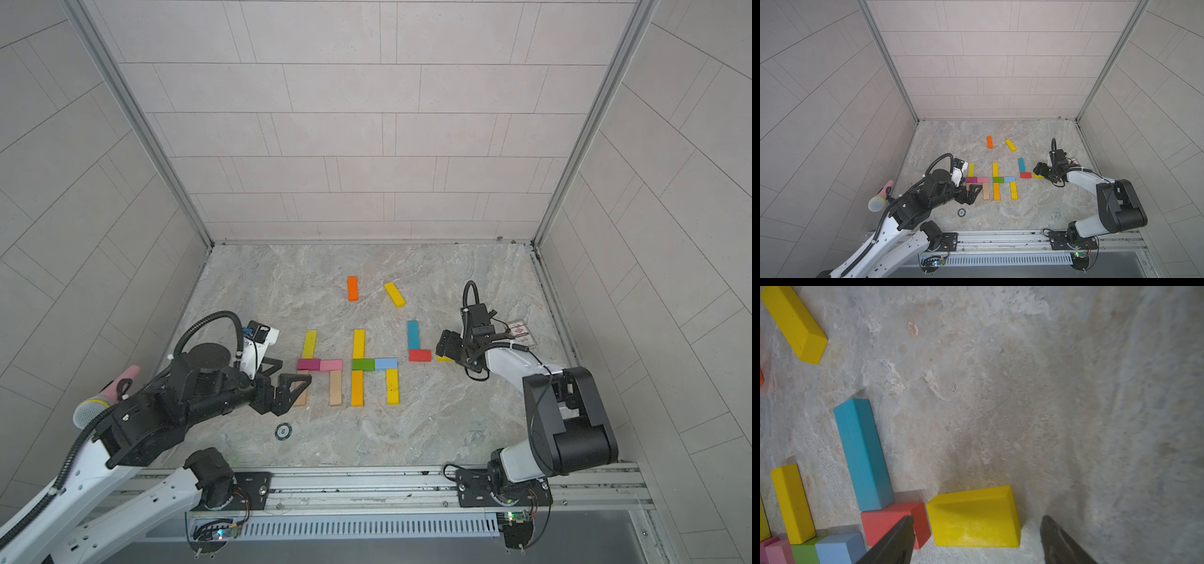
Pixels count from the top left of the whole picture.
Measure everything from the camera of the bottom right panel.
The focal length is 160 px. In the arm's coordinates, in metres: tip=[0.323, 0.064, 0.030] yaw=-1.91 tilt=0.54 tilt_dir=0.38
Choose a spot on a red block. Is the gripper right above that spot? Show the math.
Red block: at (883, 522)
Spot straight below the gripper: (977, 520)
Error right in the picture ≈ -0.084 m
Error up in the picture ≈ -0.022 m
Picture right, in the arm's axes = (cos(yaw), sin(yaw)) = (cos(-1.91), sin(-1.91)) = (-0.333, -0.943)
Picture up, in the arm's axes = (-sin(yaw), cos(yaw)) = (0.943, -0.333)
Move = error right × picture right + error up × picture up = -0.084 × (-0.333, -0.943) + (-0.022) × (0.943, -0.333) = (0.007, 0.087) m
Target = tip + move = (0.323, 0.064) + (0.007, 0.087) = (0.330, 0.151) m
Distance to move = √(0.007² + 0.087²) = 0.087 m
Lined up (within 0.02 m)? 0.087 ≥ 0.02, so no
